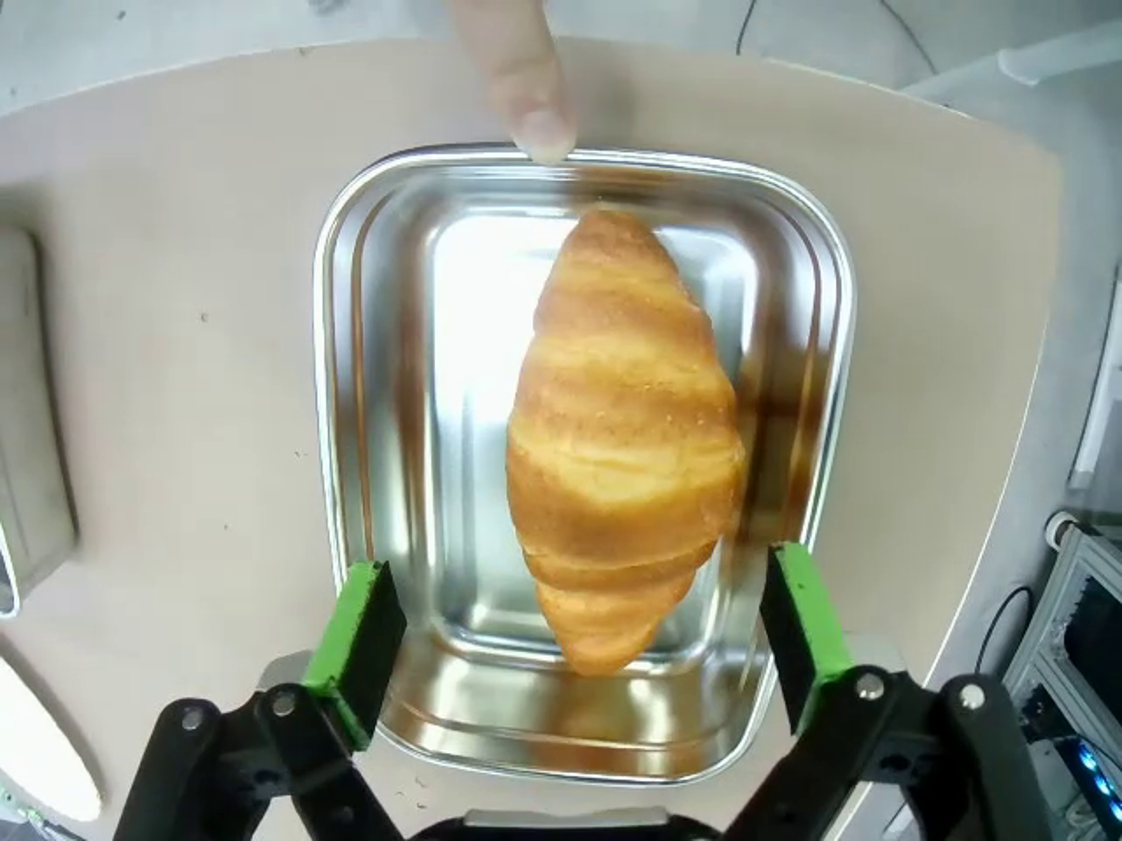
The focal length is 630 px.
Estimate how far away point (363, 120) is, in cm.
17.5
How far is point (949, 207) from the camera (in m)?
0.168
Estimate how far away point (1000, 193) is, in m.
0.164
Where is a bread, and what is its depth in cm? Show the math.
Location: (624, 451)
Edges: (507, 441), (740, 441)
Size in pixels = 740 - 507 = 233 px
Actual size ~ 6.1 cm
Depth = focal length * actual size / size in pixels = 630 * 6.1 / 233 = 16.5 cm
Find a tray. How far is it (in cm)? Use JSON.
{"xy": [442, 237], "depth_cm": 18.0}
